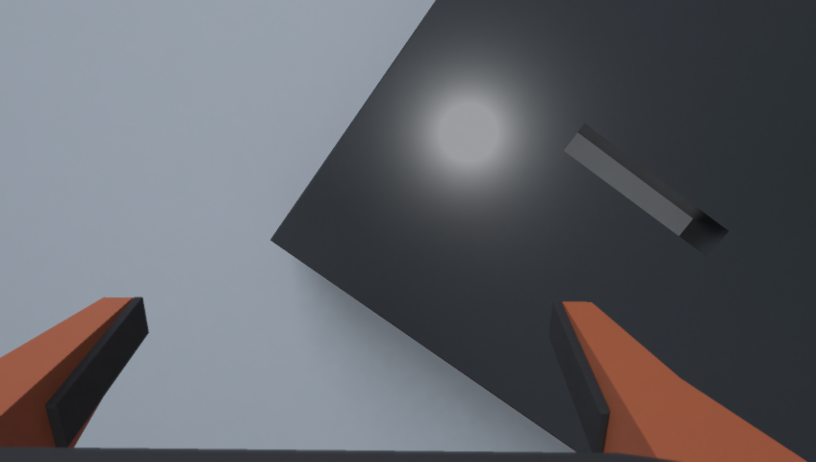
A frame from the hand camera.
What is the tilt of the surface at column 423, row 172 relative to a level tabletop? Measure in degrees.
Around 0 deg

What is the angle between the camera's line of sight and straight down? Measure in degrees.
Around 10 deg

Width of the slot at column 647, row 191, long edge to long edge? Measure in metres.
Around 0.010 m

